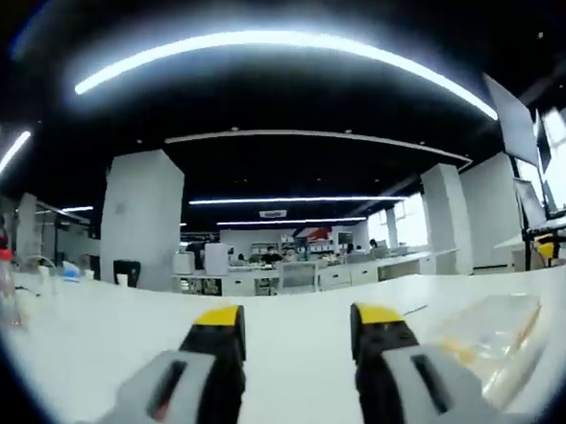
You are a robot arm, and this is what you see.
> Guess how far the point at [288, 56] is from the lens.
1.590 meters
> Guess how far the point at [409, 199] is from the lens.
5.212 meters
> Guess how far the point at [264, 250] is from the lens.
5.275 meters
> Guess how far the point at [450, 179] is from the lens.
3.253 meters
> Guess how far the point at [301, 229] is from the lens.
5.411 meters
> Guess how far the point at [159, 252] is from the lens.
2.481 meters
